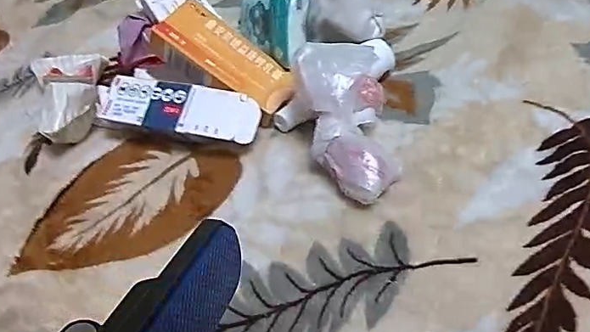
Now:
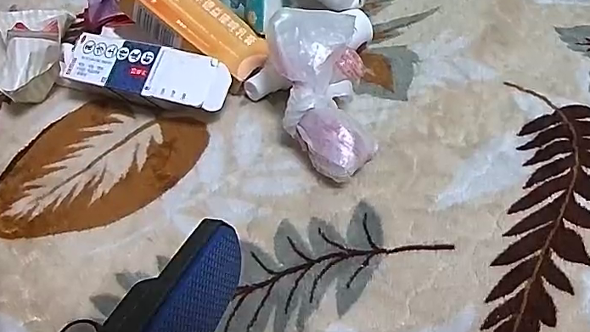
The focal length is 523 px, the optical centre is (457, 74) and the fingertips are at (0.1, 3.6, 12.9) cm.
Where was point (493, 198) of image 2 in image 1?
[514, 211]
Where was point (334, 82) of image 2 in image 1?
[358, 110]
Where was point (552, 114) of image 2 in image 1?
[570, 128]
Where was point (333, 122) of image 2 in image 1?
[358, 148]
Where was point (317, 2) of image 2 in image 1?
[339, 34]
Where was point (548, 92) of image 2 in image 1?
[566, 107]
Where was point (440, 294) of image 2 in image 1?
[463, 304]
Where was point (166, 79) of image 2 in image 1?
[199, 115]
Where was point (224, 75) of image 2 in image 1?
[254, 109]
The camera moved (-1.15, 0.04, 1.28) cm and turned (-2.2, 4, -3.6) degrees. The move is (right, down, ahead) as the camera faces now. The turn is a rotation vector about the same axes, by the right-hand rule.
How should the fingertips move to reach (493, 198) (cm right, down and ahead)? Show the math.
Same point in image 1: (514, 211)
Lens distortion: small
Corrected for the turn = (514, 211) rotated by (2.2, -4, 3.6) degrees = (469, 191)
Disparity in x = 469 − 493 = -24 px
Pixels from centre = 469 − 457 = 12 px
Depth = (focal length × move right − pixels from centre × move ahead) / disparity = (523 × (-1.15) − 12 × 1.28) / (-24) = (-601.45 − 15.36) / (-24) = -616.81 / (-24) = 25.7 cm
Right of the camera = (x − centre x) × depth / focal length = (493 − 457) × 25.7 / 523 = 1.8 cm
Down from the camera = (y − centre y) × depth / focal length = (198 − 74) × 25.7 / 523 = 6.1 cm
From the fingertips = (right, down, depth) − fingertips = (1.8, 6.1, 25.7) − (0.1, 3.6, 12.9) = (1.7, 2.5, 12.8) cm
If I closed now, would that point be between the fingertips? no
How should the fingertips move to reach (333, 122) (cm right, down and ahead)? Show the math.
Same point in image 1: (358, 148)
Lens distortion: small
Corrected for the turn = (358, 148) rotated by (2.2, -4, 3.6) degrees = (316, 121)
Disparity in x = 316 − 333 = -17 px
Pixels from centre = 316 − 457 = -141 px
Depth = (focal length × move right − pixels from centre × move ahead) / disparity = (523 × (-1.15) − (-141) × 1.28) / (-17) = (-601.45 − (-180.48)) / (-17) = -420.97 / (-17) = 24.8 cm
Right of the camera = (x − centre x) × depth / focal length = (333 − 457) × 24.8 / 523 = -5.9 cm
Down from the camera = (y − centre y) × depth / focal length = (122 − 74) × 24.8 / 523 = 2.3 cm
From the fingertips = (right, down, depth) − fingertips = (-5.9, 2.3, 24.8) − (0.1, 3.6, 12.9) = (-6.0, -1.3, 11.9) cm
If I closed now, would that point be between the fingertips? no
